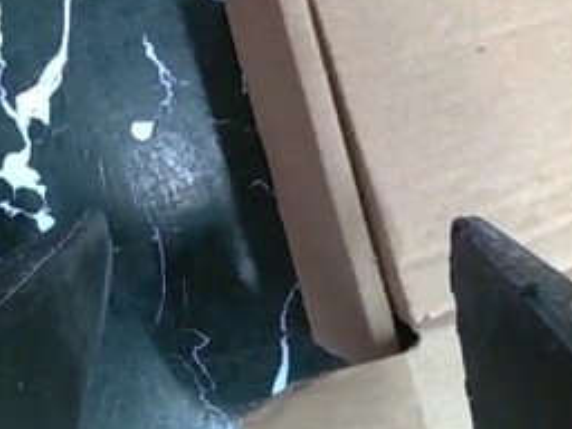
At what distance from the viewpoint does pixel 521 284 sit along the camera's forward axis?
111mm

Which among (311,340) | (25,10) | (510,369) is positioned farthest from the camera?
(311,340)

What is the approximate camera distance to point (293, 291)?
0.228 m

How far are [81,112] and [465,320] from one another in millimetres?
112

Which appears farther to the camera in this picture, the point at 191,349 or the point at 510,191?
the point at 191,349

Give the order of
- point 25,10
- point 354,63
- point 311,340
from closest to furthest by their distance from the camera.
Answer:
point 354,63 → point 25,10 → point 311,340

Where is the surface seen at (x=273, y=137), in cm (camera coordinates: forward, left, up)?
(20.8, 0.3, 1.9)

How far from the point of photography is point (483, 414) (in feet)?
0.428

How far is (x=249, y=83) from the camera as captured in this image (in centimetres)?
21.5

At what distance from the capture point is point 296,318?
22.9 cm

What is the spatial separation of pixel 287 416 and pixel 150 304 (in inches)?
2.18

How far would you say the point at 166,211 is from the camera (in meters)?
0.218

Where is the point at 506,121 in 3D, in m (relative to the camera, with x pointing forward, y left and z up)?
(0.181, -0.046, 0.020)

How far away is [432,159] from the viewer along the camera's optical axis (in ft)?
0.579

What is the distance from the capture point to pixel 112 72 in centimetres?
21.2

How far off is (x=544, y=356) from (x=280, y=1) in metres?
0.095

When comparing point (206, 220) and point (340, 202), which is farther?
point (206, 220)

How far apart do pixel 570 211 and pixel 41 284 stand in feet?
0.380

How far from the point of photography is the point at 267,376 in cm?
22.7

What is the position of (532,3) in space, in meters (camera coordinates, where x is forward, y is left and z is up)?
(0.184, -0.053, 0.046)

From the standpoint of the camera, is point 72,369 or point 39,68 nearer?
point 72,369

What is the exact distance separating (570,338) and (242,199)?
0.137m

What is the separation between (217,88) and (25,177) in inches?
2.04
